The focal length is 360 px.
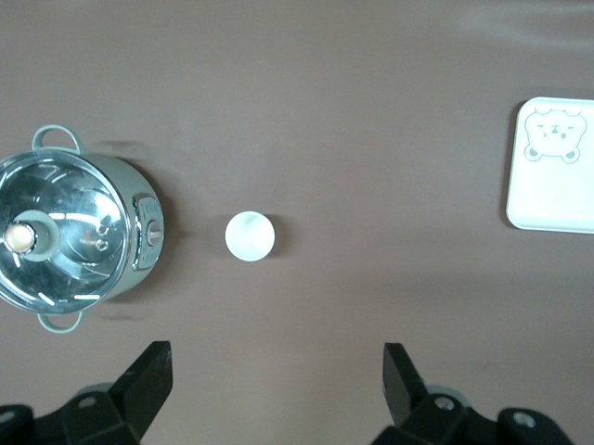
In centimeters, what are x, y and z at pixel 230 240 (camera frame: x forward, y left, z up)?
(56.0, 10.8, -2.2)

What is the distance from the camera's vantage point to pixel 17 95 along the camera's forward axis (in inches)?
24.93

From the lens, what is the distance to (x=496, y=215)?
2.043 ft

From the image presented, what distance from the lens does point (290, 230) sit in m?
0.638

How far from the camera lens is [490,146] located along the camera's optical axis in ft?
2.011

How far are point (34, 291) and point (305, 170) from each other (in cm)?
46.3

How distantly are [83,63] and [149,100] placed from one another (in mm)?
133

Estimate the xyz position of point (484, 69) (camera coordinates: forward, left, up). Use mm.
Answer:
(602, -313, 266)

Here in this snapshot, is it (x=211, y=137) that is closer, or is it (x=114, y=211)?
(x=114, y=211)

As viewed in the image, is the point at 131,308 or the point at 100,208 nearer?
the point at 100,208

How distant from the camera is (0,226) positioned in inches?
20.82

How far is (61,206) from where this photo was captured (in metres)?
0.588

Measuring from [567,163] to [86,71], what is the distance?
33.30 inches

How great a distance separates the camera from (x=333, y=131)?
0.620 m

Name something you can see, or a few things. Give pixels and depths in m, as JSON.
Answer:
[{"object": "pot", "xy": [74, 232], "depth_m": 0.590}]

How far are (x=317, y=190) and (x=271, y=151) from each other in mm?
106

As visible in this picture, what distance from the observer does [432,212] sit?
0.626 m
